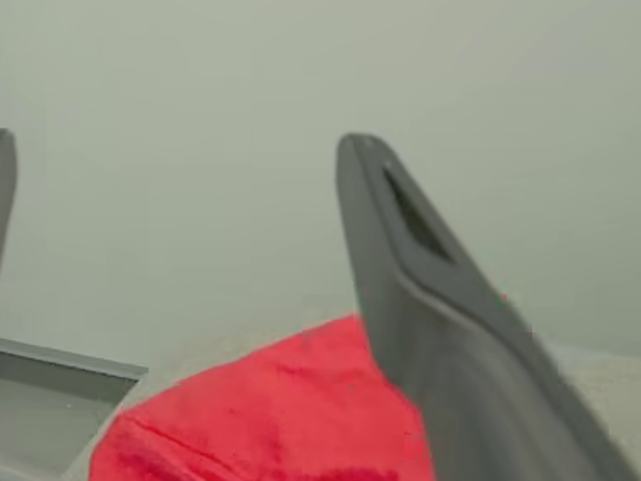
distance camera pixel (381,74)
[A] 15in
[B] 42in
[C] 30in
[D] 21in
C
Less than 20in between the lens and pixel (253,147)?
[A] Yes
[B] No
B
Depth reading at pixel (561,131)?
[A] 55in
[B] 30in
B
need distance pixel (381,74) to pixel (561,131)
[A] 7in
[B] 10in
A
